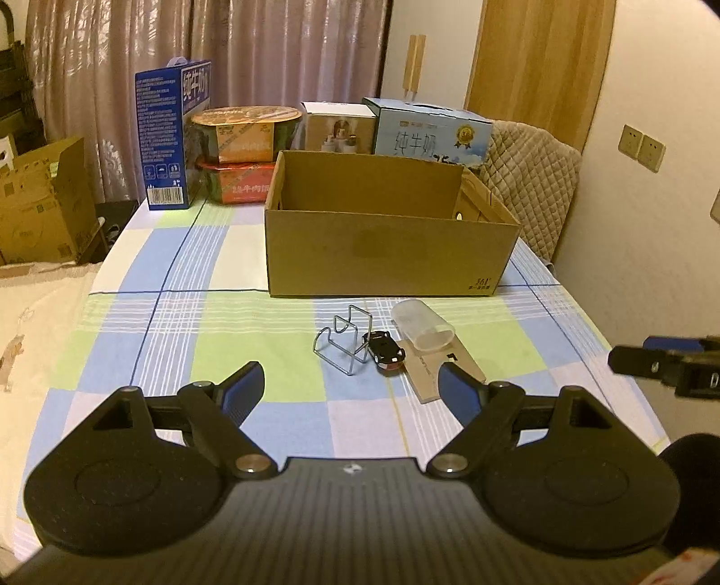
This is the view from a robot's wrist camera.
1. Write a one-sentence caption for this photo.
A black robot gripper faces a table with a checked cloth, holding boxes, food containers and a few small items.
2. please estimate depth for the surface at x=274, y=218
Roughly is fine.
Around 363 millimeters.
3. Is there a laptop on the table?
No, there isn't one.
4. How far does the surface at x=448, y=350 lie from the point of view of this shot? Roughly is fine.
The camera is 385 millimeters from the surface at x=448, y=350.
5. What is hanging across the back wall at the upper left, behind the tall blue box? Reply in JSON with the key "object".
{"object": "curtain"}
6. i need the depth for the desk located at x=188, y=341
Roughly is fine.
Roughly 360 millimeters.
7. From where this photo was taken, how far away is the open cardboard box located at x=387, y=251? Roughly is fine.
The depth is 408 millimeters.
